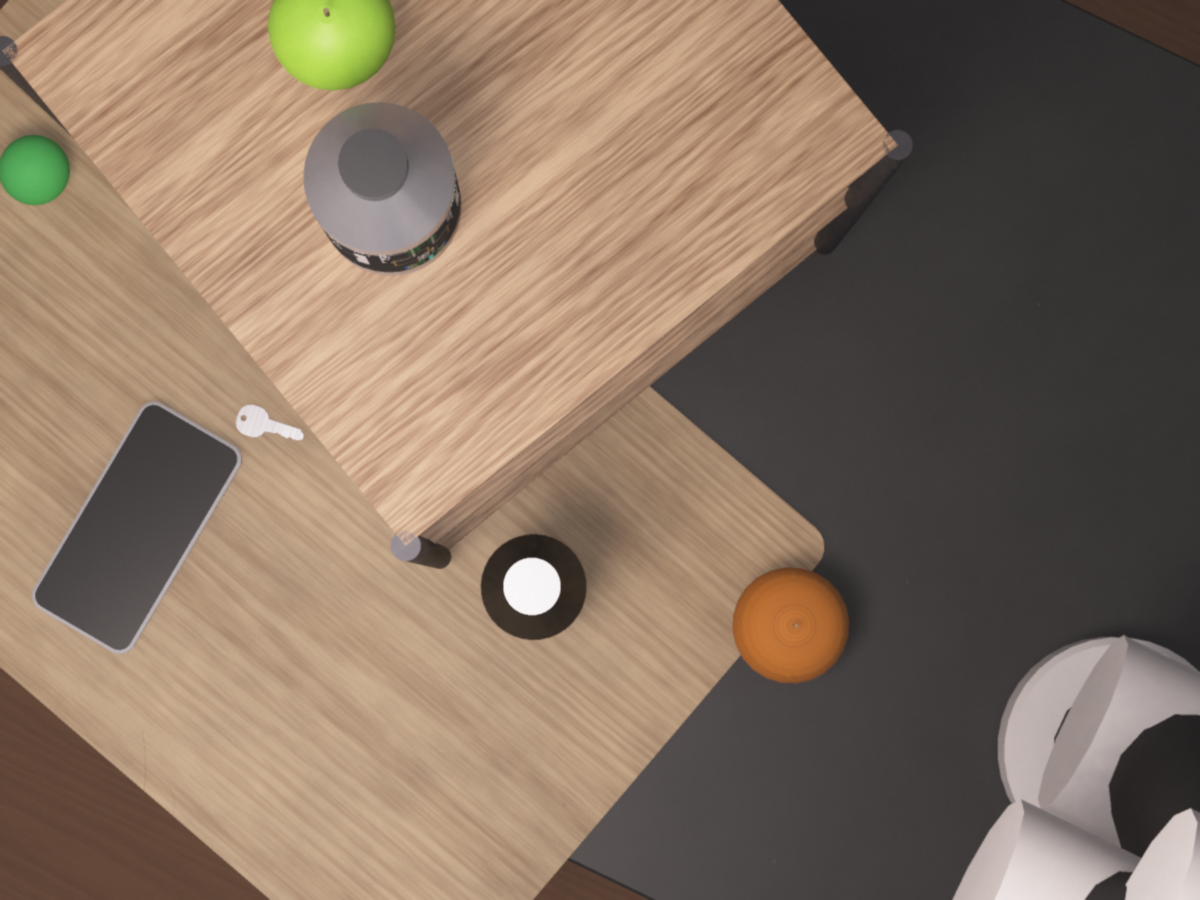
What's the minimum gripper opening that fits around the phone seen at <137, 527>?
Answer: roughly 0.07 meters
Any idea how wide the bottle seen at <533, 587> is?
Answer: roughly 0.06 meters
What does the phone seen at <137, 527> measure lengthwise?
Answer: roughly 0.14 meters
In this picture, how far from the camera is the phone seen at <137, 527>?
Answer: roughly 1.77 meters
